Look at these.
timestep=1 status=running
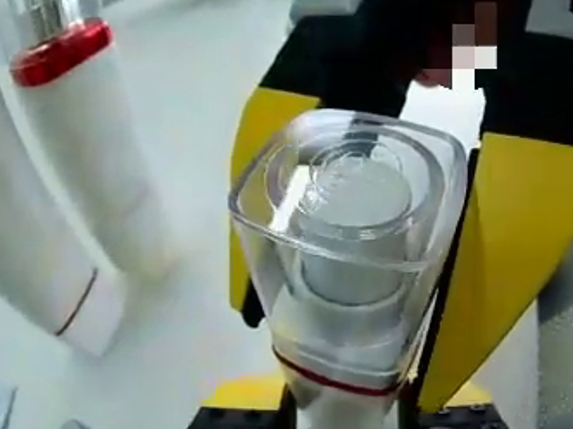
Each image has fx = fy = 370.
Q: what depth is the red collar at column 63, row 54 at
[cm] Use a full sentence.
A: Relative to the camera, the red collar at column 63, row 54 sits at a depth of 10.2 centimetres.
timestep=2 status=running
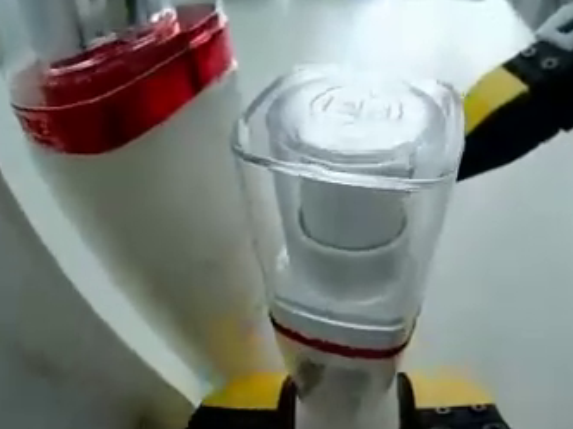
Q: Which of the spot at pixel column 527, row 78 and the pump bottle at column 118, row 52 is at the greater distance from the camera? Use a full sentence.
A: From the camera's viewpoint, the farther of the spot at pixel column 527, row 78 and the pump bottle at column 118, row 52 is the spot at pixel column 527, row 78.
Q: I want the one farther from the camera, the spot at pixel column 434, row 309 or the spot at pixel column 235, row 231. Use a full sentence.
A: In this photo, of the spot at pixel column 434, row 309 and the spot at pixel column 235, row 231, the more distant one is the spot at pixel column 434, row 309.
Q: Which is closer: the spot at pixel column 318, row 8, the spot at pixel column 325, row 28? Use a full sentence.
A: Looking at the spot at pixel column 318, row 8 and the spot at pixel column 325, row 28, the camera sits closer to the spot at pixel column 325, row 28.
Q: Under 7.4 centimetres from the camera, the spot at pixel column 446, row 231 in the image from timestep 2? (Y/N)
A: N
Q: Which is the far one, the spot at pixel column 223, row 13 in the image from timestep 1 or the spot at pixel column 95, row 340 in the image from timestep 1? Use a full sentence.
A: Of the spot at pixel column 223, row 13 in the image from timestep 1 and the spot at pixel column 95, row 340 in the image from timestep 1, the one with the larger depth is the spot at pixel column 223, row 13 in the image from timestep 1.
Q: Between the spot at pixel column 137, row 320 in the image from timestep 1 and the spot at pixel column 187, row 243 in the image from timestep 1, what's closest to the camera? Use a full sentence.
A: Of the spot at pixel column 137, row 320 in the image from timestep 1 and the spot at pixel column 187, row 243 in the image from timestep 1, nearest the camera position is the spot at pixel column 137, row 320 in the image from timestep 1.
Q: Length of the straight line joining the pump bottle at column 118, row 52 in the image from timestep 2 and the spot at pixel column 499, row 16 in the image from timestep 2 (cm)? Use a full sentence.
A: Taking depth into account, the pump bottle at column 118, row 52 in the image from timestep 2 and the spot at pixel column 499, row 16 in the image from timestep 2 are 70.3 centimetres apart.
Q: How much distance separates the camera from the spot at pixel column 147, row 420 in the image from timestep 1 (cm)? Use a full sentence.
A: Relative to the camera, the spot at pixel column 147, row 420 in the image from timestep 1 sits at a depth of 13.3 centimetres.
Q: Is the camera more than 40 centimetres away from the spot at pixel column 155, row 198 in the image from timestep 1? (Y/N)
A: N
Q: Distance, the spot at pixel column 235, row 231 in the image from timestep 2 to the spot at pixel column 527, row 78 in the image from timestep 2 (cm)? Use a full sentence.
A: The real-world distance between the spot at pixel column 235, row 231 in the image from timestep 2 and the spot at pixel column 527, row 78 in the image from timestep 2 is approximately 9.9 centimetres.
